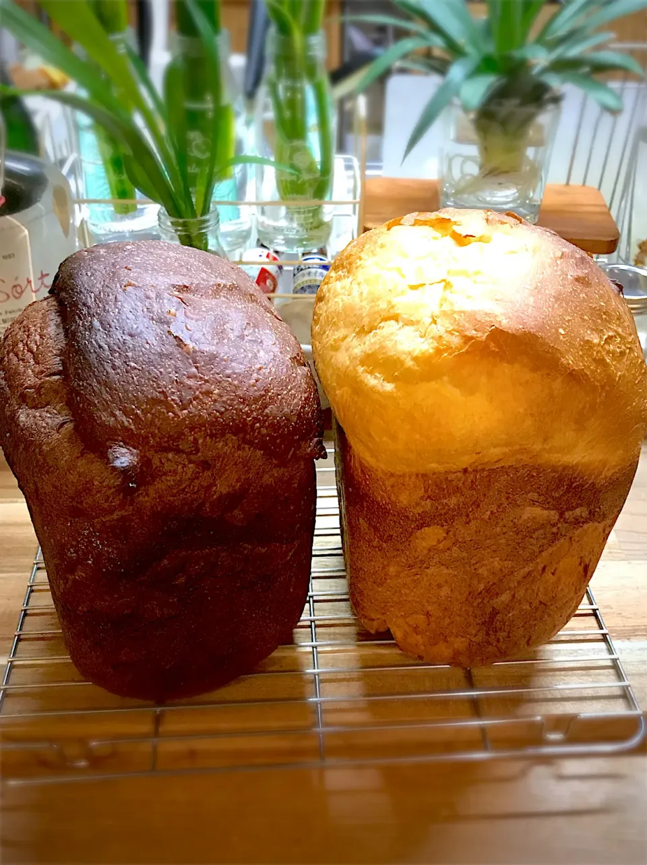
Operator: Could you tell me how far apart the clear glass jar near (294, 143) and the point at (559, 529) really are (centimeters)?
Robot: 37 cm
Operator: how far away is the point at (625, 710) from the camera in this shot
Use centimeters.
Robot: 70 cm
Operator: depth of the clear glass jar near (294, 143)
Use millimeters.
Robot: 845 mm
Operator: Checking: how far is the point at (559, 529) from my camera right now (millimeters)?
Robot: 666 mm
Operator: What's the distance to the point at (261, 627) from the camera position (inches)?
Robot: 27 in
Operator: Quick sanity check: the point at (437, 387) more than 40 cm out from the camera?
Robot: yes
